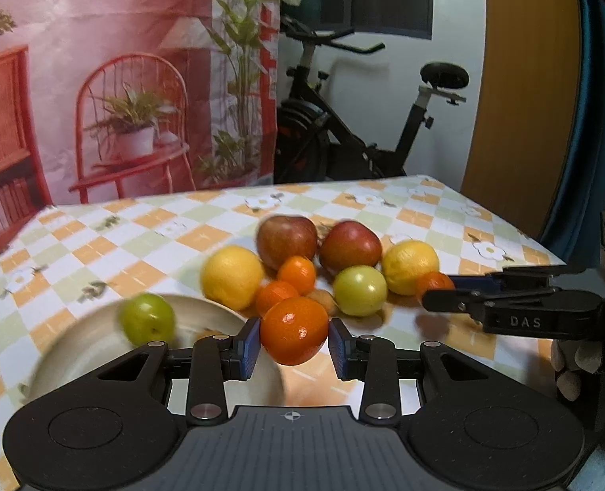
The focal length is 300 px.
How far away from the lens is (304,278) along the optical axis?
26.3cm

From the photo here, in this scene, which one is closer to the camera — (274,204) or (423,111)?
(274,204)

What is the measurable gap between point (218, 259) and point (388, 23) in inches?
64.66

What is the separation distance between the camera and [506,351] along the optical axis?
22.0cm

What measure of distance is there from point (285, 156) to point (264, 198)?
1.049 m

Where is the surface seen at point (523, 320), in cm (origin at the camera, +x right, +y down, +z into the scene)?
(13.6, 4.4, 14.0)

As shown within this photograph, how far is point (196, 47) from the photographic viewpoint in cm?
80.6

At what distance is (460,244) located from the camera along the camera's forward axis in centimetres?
38.6

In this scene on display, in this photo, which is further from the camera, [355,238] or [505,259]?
[505,259]

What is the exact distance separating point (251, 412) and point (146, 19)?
100.7cm

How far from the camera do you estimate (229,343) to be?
0.356 feet

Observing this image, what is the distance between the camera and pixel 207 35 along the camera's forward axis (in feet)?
2.679

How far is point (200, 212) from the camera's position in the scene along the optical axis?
1.421 ft

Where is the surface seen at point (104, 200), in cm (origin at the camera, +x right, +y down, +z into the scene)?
(-59.8, -14.1, 74.5)

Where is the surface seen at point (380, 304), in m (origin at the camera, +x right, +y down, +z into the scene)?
(0.068, 0.051, 0.249)

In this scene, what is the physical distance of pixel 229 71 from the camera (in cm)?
98.0

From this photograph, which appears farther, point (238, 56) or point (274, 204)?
point (238, 56)

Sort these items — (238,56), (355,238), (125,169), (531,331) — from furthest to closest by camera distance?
1. (238,56)
2. (125,169)
3. (355,238)
4. (531,331)

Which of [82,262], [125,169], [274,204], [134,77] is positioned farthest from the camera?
[125,169]

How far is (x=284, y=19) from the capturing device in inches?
43.17

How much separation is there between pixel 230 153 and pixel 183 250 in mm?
916

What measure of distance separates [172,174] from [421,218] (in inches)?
33.01

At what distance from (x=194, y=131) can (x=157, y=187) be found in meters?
0.245
